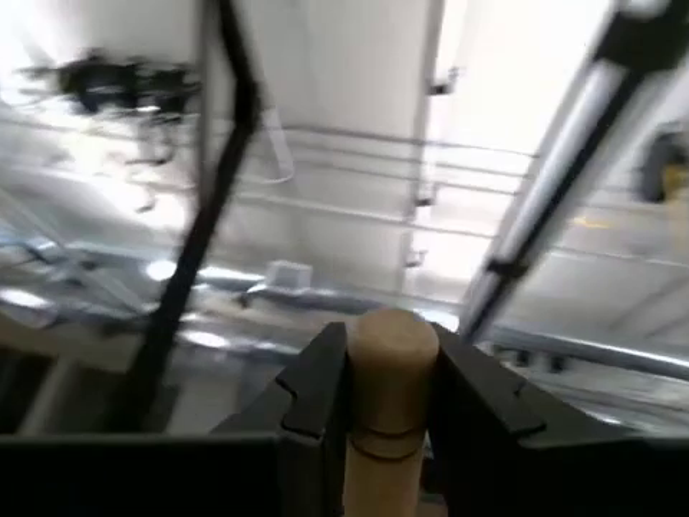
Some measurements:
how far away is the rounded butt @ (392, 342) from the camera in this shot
~3.3 inches.

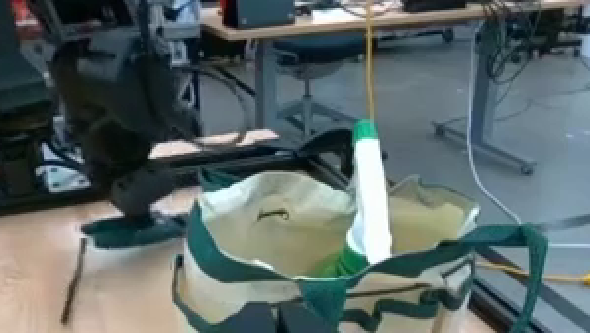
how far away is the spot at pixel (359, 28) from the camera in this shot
~97.6 inches.

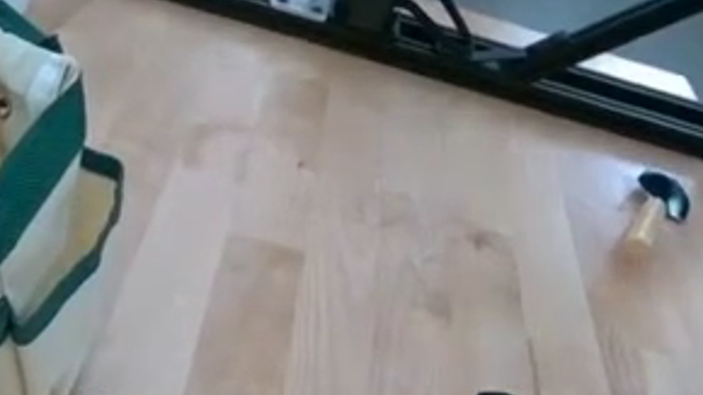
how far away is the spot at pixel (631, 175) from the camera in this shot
~27.1 inches.

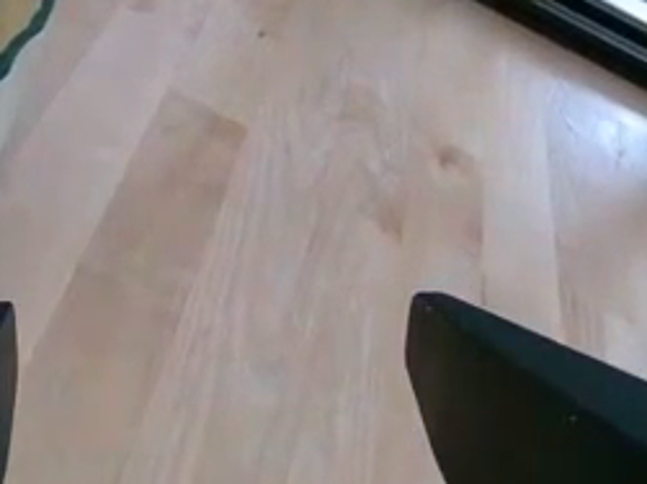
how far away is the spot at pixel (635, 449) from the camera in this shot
~3.0 inches.

